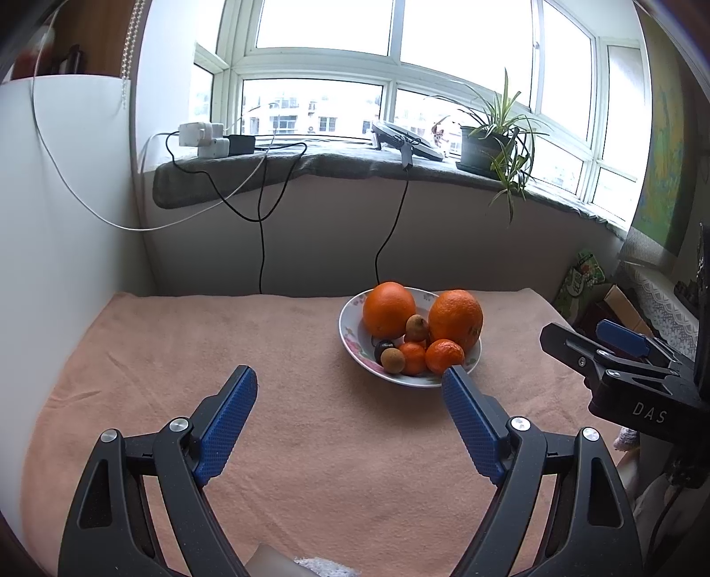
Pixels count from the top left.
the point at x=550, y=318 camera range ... 42 cm
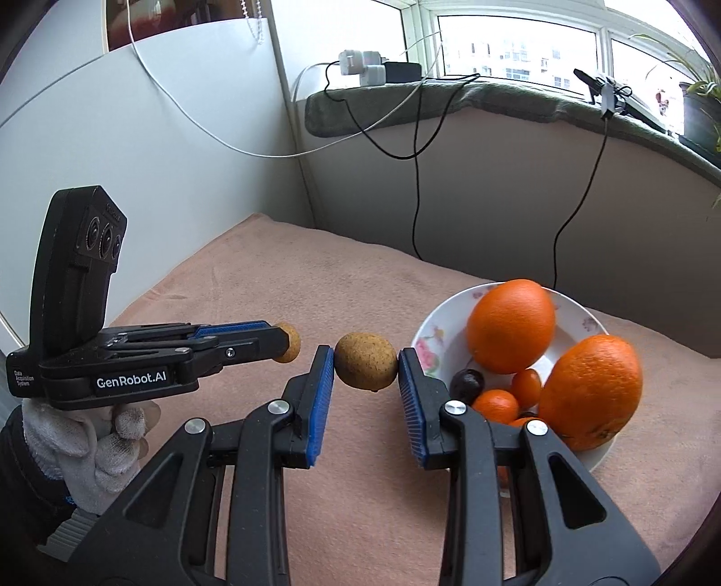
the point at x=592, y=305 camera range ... 33 cm
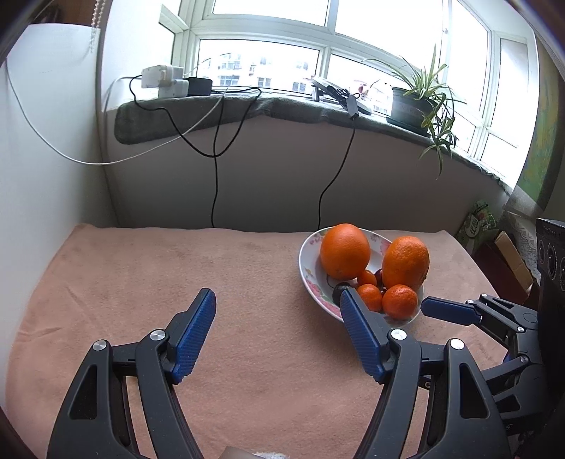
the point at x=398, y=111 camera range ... 47 cm
